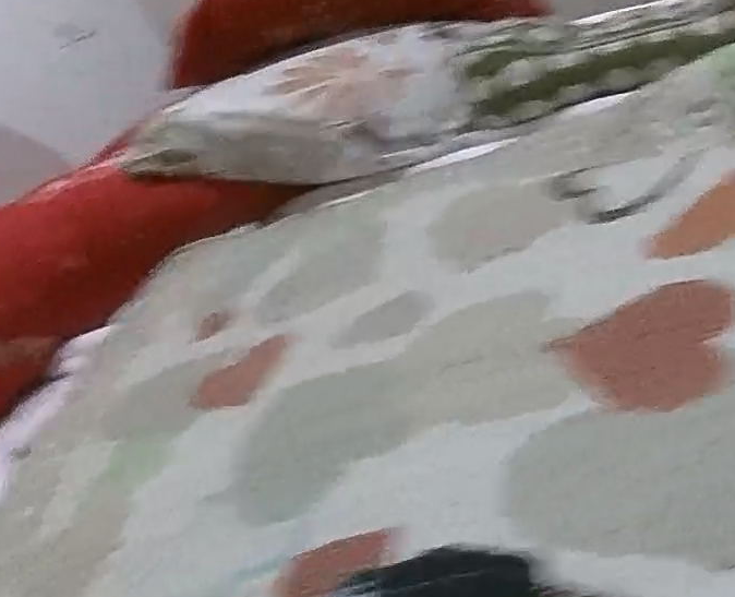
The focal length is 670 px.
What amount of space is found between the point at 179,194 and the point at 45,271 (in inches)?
7.75

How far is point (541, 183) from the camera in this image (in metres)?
0.516

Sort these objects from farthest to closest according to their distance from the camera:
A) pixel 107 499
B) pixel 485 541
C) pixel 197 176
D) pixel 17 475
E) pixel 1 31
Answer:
1. pixel 1 31
2. pixel 197 176
3. pixel 17 475
4. pixel 107 499
5. pixel 485 541

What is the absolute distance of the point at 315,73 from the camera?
84.5cm

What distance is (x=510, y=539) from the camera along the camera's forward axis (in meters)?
0.240

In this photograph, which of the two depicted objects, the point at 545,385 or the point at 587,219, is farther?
the point at 587,219

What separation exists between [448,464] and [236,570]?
0.117m

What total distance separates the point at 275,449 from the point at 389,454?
86 mm

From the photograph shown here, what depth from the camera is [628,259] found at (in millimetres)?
372

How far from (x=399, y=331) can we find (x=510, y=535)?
0.202 m

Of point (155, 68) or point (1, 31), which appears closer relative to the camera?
point (1, 31)

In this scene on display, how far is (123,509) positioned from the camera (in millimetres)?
415

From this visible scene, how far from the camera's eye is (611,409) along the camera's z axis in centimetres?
27.4

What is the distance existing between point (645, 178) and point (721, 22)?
28.7 cm

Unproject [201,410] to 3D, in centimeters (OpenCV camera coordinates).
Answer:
(-12.3, 7.7, 47.7)

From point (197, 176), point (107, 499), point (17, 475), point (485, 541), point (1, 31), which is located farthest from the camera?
point (1, 31)

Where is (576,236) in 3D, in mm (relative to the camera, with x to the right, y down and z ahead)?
(136, -45, 432)

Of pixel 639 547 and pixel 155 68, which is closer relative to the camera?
pixel 639 547

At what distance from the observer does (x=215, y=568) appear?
0.314 meters

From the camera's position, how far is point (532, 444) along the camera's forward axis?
11.01 inches

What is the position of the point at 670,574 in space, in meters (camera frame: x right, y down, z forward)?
(0.099, 0.089, 0.191)

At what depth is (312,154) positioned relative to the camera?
800 mm

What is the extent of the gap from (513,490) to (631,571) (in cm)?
7.0
